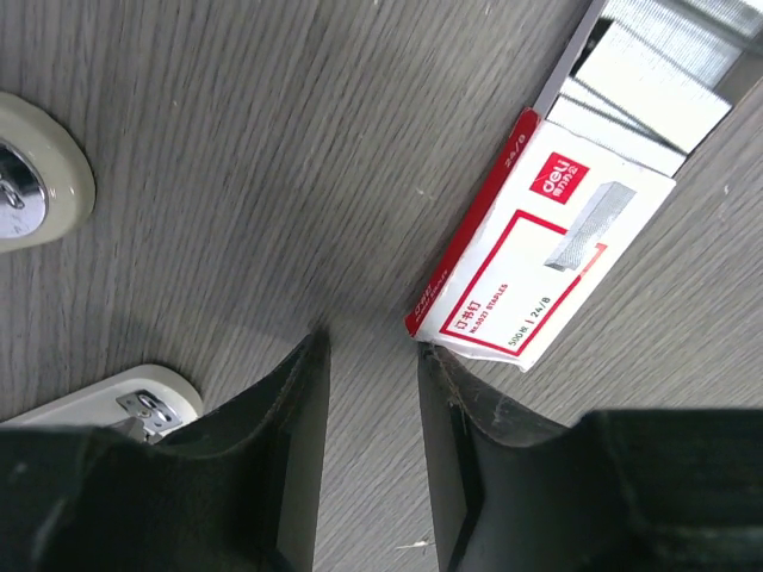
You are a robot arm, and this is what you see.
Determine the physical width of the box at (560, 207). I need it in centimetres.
4.0 cm
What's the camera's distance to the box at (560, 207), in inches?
4.4 in
